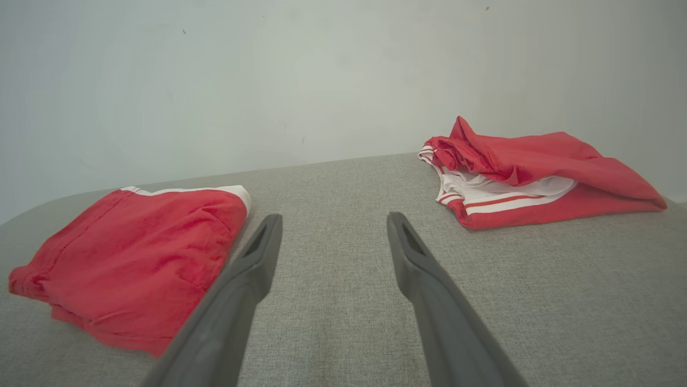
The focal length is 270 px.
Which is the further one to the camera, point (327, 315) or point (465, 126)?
point (465, 126)

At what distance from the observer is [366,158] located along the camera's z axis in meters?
0.462

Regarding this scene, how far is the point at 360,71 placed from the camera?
544mm

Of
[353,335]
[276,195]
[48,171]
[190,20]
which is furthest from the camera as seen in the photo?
[48,171]

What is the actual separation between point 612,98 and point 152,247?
0.854 metres

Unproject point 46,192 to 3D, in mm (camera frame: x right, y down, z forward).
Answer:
(-829, -60, 702)

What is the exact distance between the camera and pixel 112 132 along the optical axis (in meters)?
0.617

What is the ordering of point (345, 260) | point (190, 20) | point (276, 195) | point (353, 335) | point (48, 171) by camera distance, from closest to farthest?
point (353, 335) → point (345, 260) → point (276, 195) → point (190, 20) → point (48, 171)

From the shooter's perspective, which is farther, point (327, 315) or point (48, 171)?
point (48, 171)

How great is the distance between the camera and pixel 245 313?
74 millimetres

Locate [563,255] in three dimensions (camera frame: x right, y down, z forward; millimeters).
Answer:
(187, 35, 220)

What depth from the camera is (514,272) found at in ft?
0.695

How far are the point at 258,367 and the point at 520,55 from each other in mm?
676

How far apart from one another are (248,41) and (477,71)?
18.30 inches

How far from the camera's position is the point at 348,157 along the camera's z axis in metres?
0.637

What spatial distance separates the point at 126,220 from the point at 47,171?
0.719 metres

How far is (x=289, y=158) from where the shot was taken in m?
0.643

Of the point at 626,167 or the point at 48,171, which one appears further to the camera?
the point at 48,171

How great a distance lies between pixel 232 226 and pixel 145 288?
0.098 m

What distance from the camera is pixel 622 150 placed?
0.599 metres

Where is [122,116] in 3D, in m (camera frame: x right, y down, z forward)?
(-0.512, -0.227, 0.599)

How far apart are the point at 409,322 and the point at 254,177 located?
331mm

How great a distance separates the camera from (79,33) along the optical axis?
0.512 m
